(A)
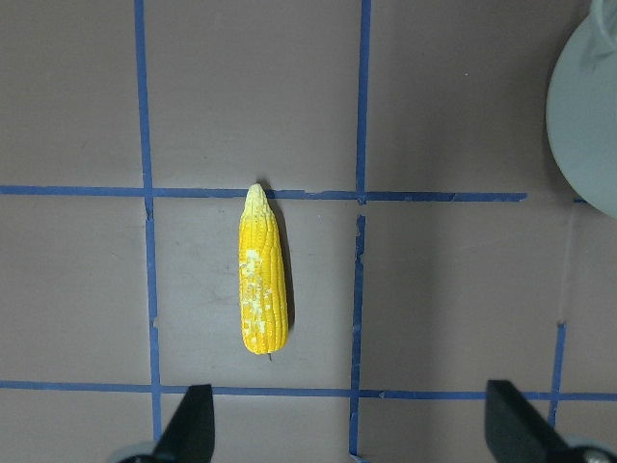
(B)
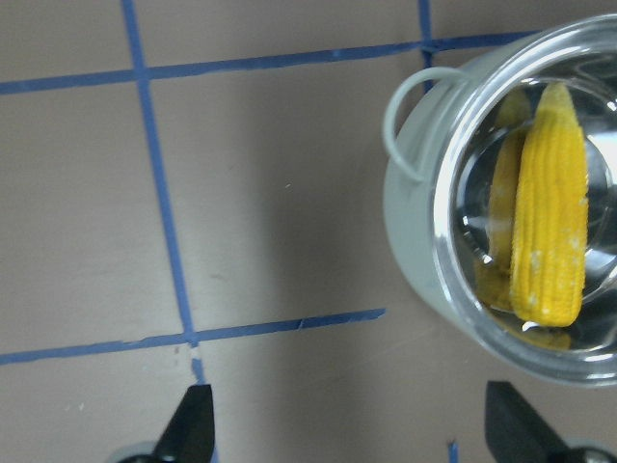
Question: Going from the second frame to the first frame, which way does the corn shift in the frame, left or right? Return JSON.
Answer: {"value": "left"}

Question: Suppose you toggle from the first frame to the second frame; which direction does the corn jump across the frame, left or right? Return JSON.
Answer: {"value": "right"}

